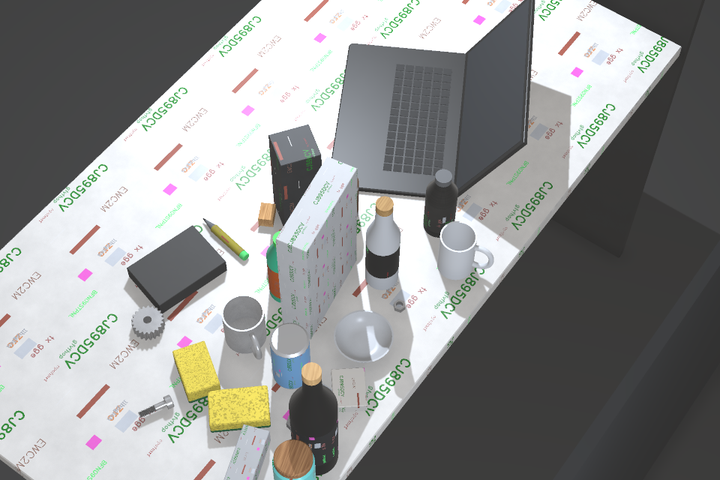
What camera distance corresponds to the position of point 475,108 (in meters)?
2.541

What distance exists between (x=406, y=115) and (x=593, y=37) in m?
0.442

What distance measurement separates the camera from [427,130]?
8.438 ft

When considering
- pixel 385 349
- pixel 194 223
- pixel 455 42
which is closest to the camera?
pixel 385 349

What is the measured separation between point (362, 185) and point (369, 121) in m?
0.152

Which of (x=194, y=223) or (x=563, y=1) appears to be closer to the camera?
(x=194, y=223)

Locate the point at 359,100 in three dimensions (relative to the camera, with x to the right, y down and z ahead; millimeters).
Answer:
(-1, -275, 2611)

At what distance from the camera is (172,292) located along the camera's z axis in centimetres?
234.8

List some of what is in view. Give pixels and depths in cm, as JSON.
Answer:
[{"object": "bottle", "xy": [382, 247], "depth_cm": 227.2}, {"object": "laptop", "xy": [436, 109], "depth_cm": 259.8}]

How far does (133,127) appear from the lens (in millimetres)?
2585

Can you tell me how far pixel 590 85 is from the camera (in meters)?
2.652

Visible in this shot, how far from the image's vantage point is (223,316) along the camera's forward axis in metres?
2.267

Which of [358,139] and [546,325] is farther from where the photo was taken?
[546,325]

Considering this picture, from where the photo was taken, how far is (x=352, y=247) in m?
2.360

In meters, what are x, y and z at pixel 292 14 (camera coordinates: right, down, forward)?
(-0.139, -0.466, 2.747)

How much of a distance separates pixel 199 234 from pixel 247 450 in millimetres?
440

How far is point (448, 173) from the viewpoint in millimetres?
2340

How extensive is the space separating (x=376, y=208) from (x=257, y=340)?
1.038ft
